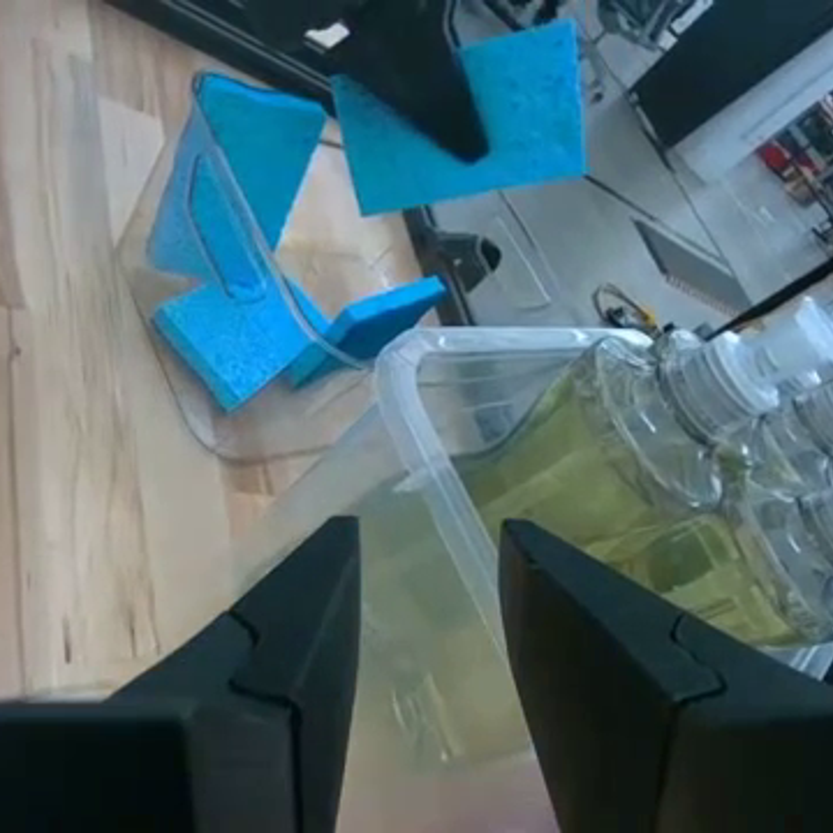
What does the arm have to do, in the gripper's frame, to bring its fingertips to the bottle seen at (757, 563), in inches?

right by 4.9 inches / down by 3.1 inches / forward by 4.9 inches

Is the blue sponge seen at (401, 172) positioned less than 5 inches from the arm's fingertips?

no

